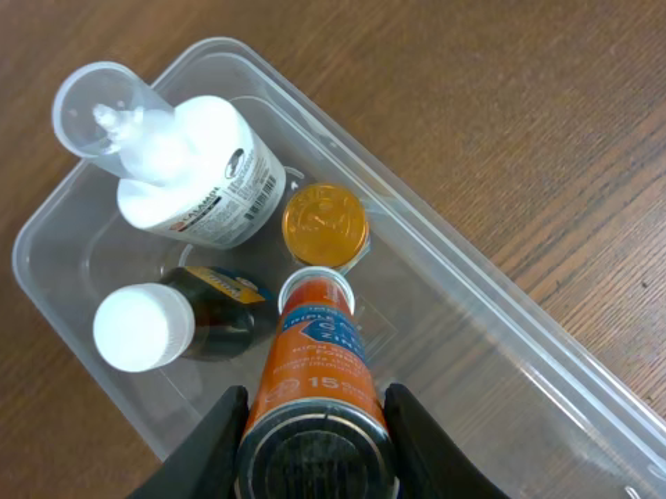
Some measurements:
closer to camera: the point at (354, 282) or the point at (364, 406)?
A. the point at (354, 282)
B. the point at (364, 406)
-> B. the point at (364, 406)
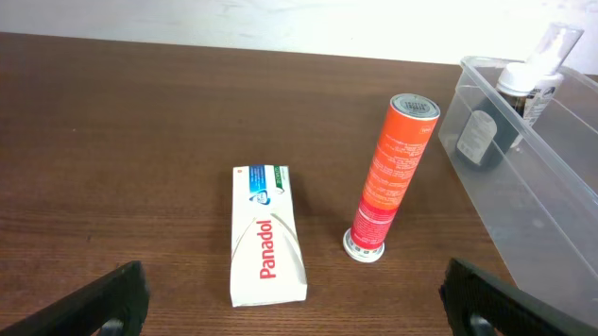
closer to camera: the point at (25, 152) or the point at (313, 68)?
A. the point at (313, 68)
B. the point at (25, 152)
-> B. the point at (25, 152)
